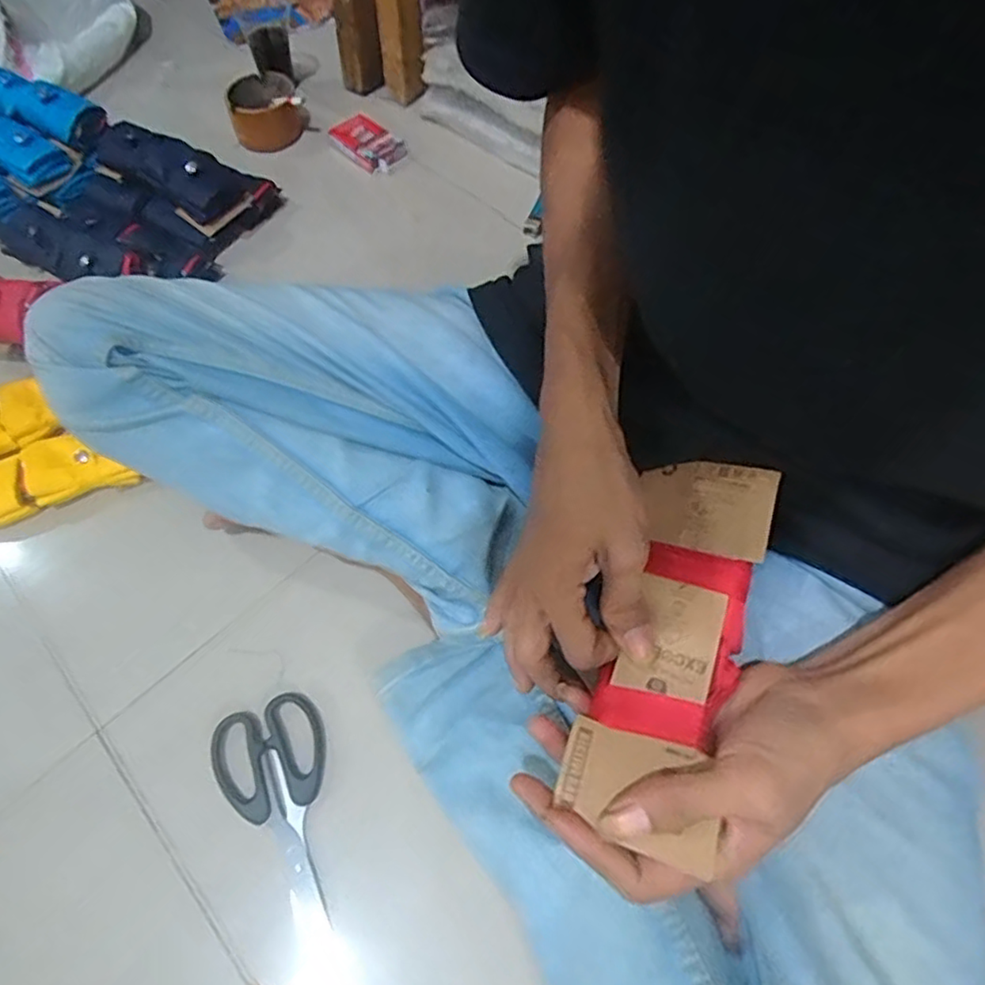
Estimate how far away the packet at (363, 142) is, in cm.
73.2
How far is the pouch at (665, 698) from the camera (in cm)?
31.8
